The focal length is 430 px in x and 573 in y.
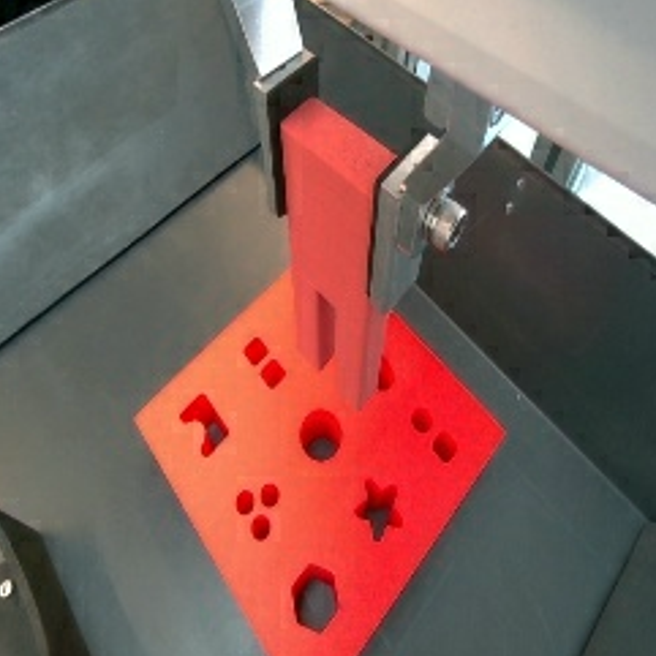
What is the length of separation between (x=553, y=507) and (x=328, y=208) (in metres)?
0.360

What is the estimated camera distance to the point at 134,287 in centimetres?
48.4

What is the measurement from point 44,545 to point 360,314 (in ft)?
1.217

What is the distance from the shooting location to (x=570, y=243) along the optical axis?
0.348m

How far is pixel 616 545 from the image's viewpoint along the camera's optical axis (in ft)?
1.234

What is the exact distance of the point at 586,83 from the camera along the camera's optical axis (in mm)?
67

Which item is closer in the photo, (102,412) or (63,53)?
(102,412)

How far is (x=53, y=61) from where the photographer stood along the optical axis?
464 mm

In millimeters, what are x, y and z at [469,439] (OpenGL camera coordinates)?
(119, -71, -362)

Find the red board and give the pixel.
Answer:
(325, 455)

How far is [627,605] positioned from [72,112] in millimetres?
645

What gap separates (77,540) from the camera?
370mm

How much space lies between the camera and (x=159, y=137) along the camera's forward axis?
517 millimetres

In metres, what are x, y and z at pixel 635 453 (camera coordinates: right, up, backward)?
(0.264, -0.081, -0.370)

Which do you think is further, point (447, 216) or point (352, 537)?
point (352, 537)

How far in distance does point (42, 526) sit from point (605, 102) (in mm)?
460

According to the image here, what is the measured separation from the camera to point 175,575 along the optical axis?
36.1 centimetres

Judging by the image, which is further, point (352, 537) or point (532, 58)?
point (352, 537)
